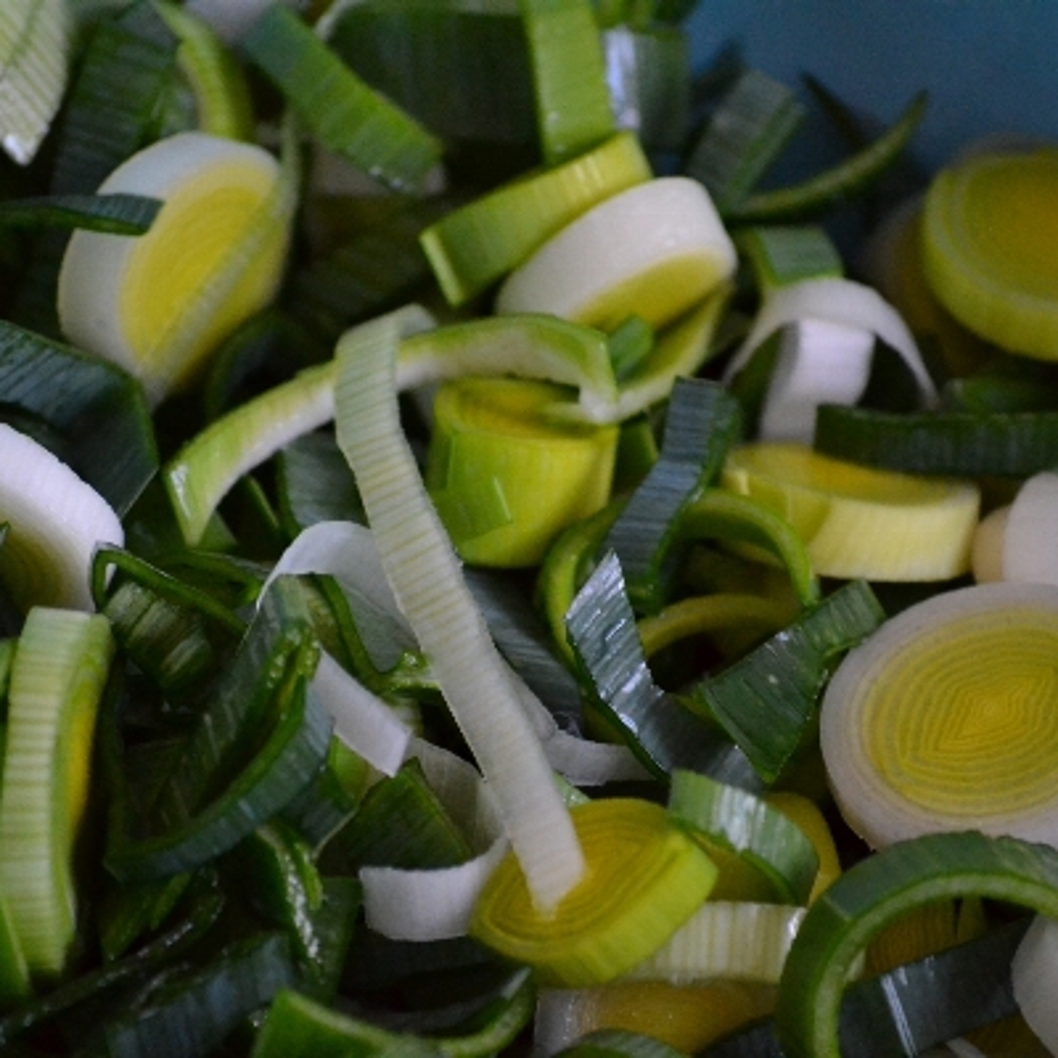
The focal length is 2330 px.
What's the camera depth reading for the concentric ring in leek slice at <995, 718>? Give it in millimetres. Use a full sentence.
Answer: The z-distance from the camera to the concentric ring in leek slice at <995, 718> is 211 millimetres.
Need depth of the light green leek slice at <413, 371> from the camera. Give it in millimetres. Use a full sentence.
Answer: The camera sees the light green leek slice at <413, 371> at a depth of 227 millimetres.
length the white leek slice at <448, 612> please
Give it in millimetres. Use a full sentence.
Answer: Along its longest axis, the white leek slice at <448, 612> measures 51 millimetres.
Find the depth of the white leek slice at <448, 612>. Give it in millimetres. Use a full sentence.
Answer: The camera sees the white leek slice at <448, 612> at a depth of 198 millimetres.
